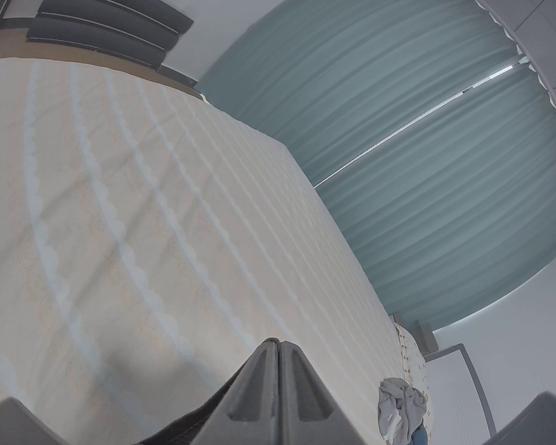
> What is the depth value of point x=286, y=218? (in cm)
Around 56.2 cm
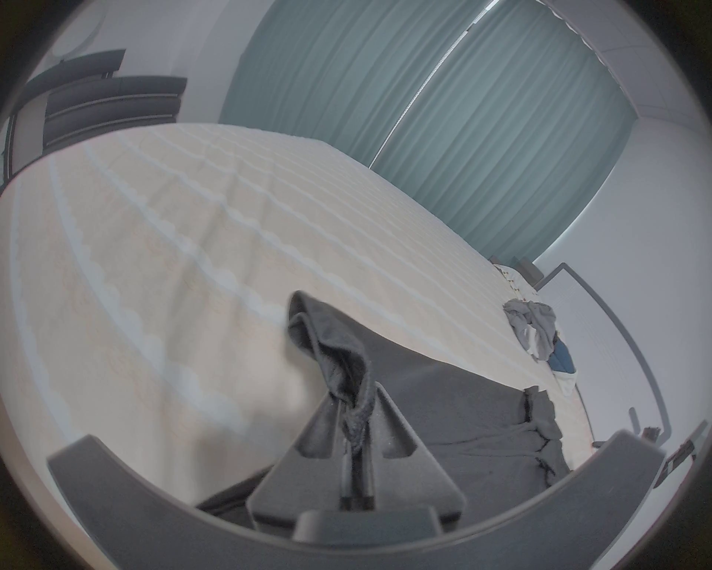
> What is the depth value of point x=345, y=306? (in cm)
Around 18.9 cm
